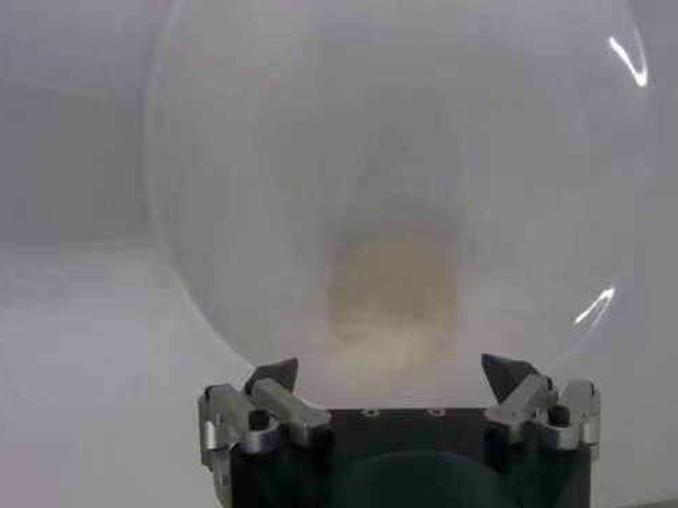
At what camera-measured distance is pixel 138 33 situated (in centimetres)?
24.6

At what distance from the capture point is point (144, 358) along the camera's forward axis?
0.877 ft

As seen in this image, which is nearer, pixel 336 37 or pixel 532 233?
pixel 336 37

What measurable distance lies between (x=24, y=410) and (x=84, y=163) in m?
0.138

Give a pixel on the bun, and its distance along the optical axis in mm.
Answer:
(392, 298), 284 mm

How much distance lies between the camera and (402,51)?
26.4cm

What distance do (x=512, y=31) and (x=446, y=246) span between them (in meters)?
0.135

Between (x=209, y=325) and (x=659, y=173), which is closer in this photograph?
(x=209, y=325)

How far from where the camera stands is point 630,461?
353 mm

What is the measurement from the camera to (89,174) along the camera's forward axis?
25.0 cm

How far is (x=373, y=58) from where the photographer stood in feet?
0.858

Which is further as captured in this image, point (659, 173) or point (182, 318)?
point (659, 173)

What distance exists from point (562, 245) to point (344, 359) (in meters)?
0.162

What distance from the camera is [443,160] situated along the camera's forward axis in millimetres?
280

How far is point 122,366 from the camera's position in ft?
0.873

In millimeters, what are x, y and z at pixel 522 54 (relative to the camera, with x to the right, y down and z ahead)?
(112, -122, 271)

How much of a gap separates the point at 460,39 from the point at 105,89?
7.80 inches

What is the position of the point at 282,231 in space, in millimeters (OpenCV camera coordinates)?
(-32, -13, 267)
